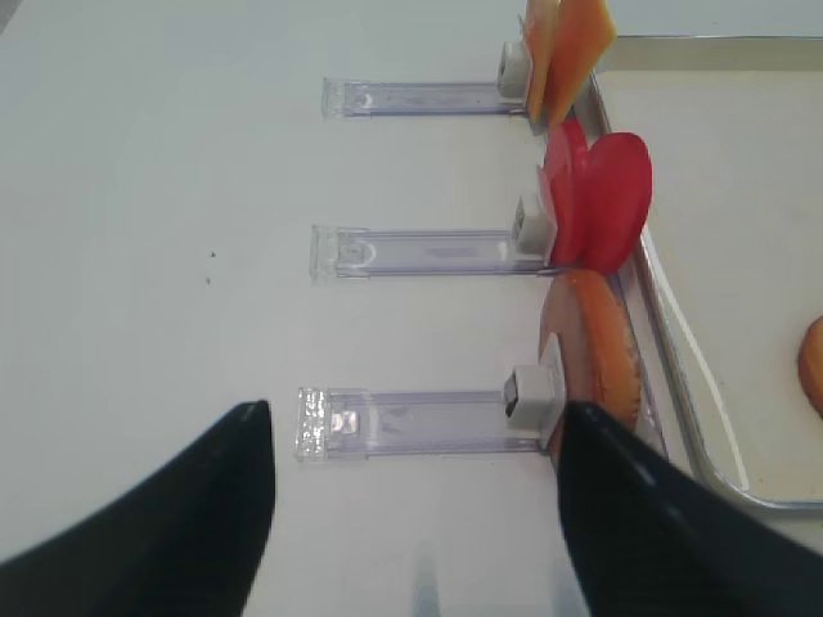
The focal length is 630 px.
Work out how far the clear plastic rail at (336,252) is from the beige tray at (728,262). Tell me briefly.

Best guess: 245 millimetres.

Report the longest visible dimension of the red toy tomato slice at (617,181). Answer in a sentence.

I'd put the red toy tomato slice at (617,181) at 75 millimetres.

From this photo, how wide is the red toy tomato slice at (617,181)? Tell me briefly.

36 millimetres wide.

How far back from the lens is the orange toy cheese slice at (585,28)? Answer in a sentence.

It's about 402 millimetres away.

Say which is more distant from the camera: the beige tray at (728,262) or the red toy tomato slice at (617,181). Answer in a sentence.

My answer is the beige tray.

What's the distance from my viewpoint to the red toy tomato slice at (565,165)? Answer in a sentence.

It's roughly 353 millimetres from the lens.

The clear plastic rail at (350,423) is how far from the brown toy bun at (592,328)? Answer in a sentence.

My estimate is 142 millimetres.

